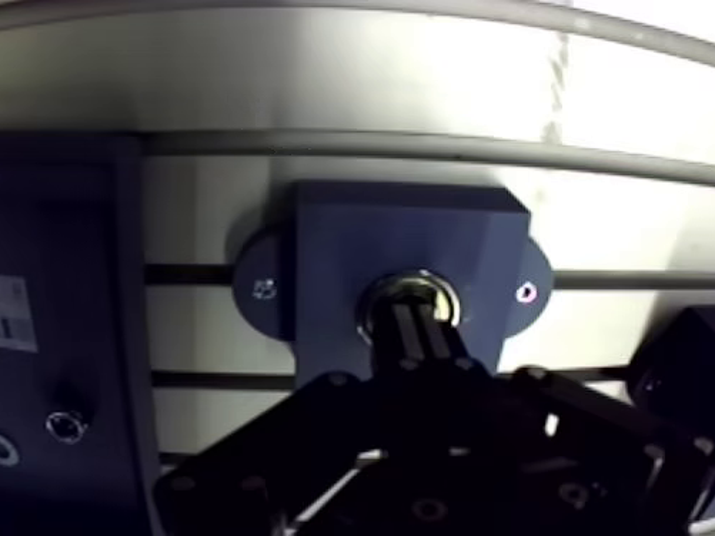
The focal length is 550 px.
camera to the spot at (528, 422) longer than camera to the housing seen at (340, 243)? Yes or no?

no

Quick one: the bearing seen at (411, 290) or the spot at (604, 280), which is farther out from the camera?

the spot at (604, 280)

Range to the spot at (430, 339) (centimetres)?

~15.3 cm

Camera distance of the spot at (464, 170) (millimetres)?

~185 mm

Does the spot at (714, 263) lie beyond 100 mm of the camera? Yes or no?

yes

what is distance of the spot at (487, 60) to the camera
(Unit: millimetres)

~168 mm

